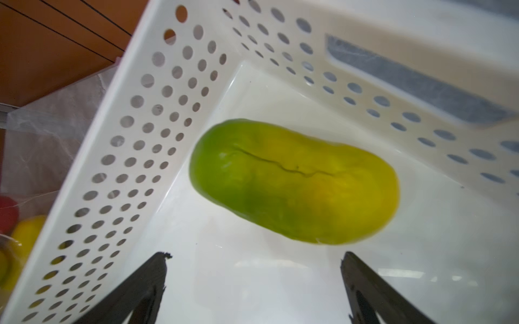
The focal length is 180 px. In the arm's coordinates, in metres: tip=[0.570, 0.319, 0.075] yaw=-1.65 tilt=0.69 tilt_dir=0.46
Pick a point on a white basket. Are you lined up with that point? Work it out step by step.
White basket: at (244, 274)
Where the gripper would land if lowered straight down: (282, 234)
Gap right in the image ≈ -0.033 m
Gap up in the image ≈ -0.035 m
Image right, in the arm's axes = (cos(yaw), sin(yaw)) = (cos(-1.65), sin(-1.65)) = (-0.079, -0.997)
Image up, in the arm's axes = (-sin(yaw), cos(yaw)) = (0.997, -0.079)
Move = gap right × image right + gap up × image up = -0.033 × (-0.079, -0.997) + (-0.035) × (0.997, -0.079) = (-0.032, 0.036) m
Goal = tip + move = (0.570, 0.319) + (-0.032, 0.036) = (0.538, 0.355) m
Distance to move = √((-0.032)² + 0.036²) = 0.048 m
Lined up (within 0.02 m)? 0.048 ≥ 0.02, so no
